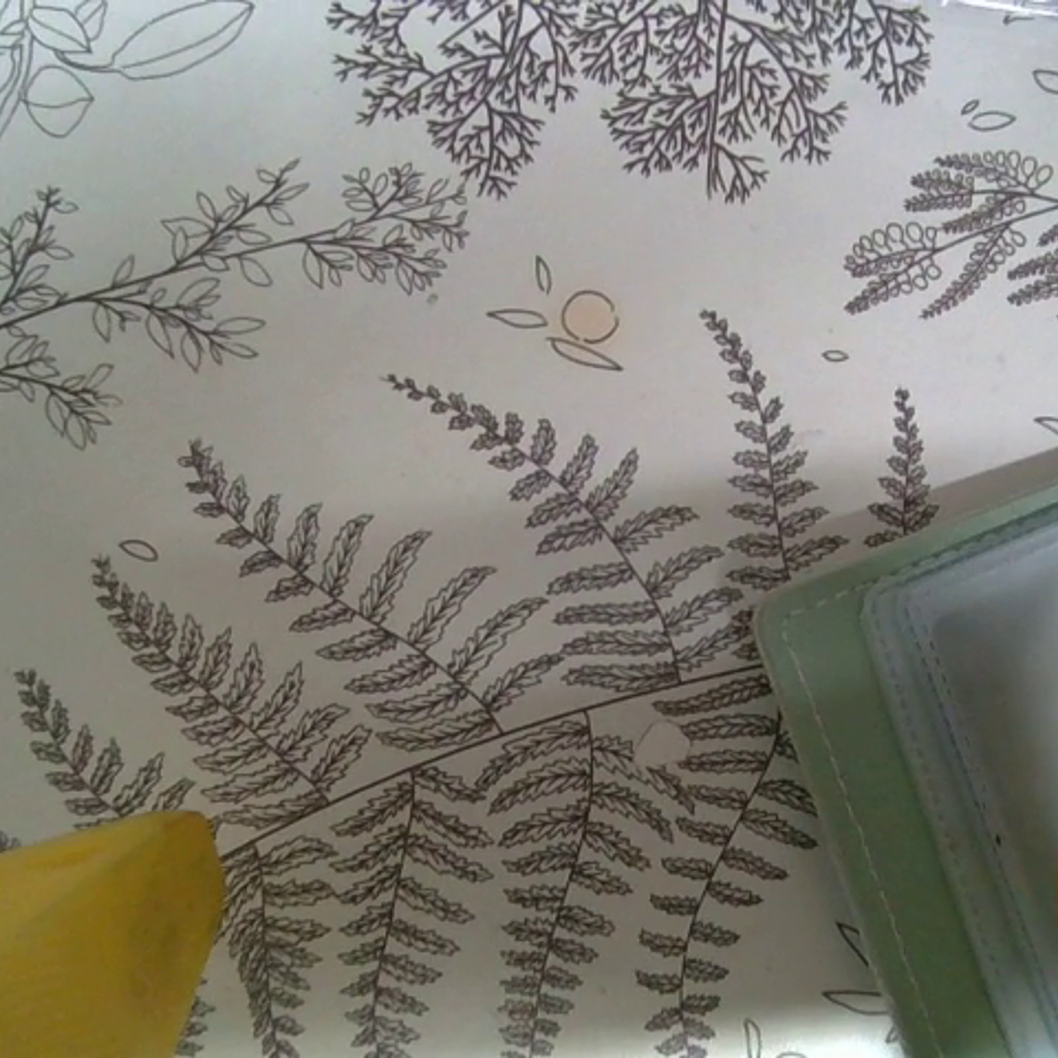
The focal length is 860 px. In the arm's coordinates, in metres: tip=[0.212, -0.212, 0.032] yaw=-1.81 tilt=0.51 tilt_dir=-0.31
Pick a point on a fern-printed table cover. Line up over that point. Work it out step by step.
Fern-printed table cover: at (402, 364)
Spot straight below the gripper: (636, 797)
Offset right in the image ≈ -0.031 m
Offset up in the image ≈ 0.058 m
Image right, in the arm's axes = (cos(yaw), sin(yaw)) = (cos(-1.81), sin(-1.81)) = (-0.237, -0.972)
Image up, in the arm's axes = (-sin(yaw), cos(yaw)) = (0.972, -0.237)
Move = offset right × image right + offset up × image up = -0.031 × (-0.237, -0.972) + 0.058 × (0.972, -0.237) = (0.064, 0.016) m
New position = tip + move = (0.212, -0.212) + (0.064, 0.016) = (0.276, -0.196) m
Length of the move = √(0.064² + 0.016²) = 0.066 m
Lined up before moving (within 0.02 m)? 0.066 ≥ 0.02, so no
